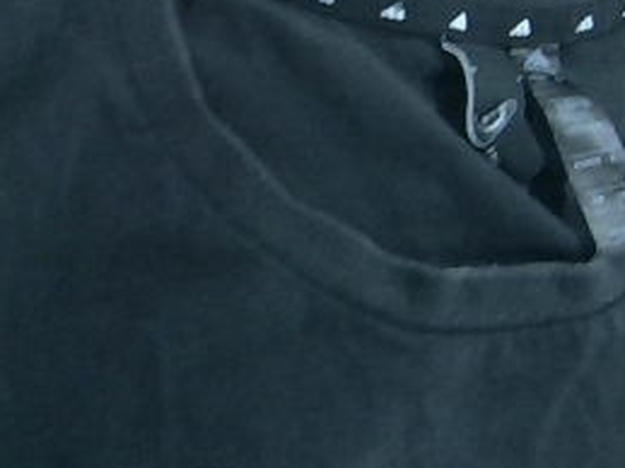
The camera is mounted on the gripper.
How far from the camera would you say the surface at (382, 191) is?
Seen from the camera, the surface at (382, 191) lies at a depth of 28.5 centimetres.
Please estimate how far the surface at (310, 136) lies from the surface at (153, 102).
The 3D distance between the surface at (310, 136) and the surface at (153, 102) comes to 4.3 centimetres.
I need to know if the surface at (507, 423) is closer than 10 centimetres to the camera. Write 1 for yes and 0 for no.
0
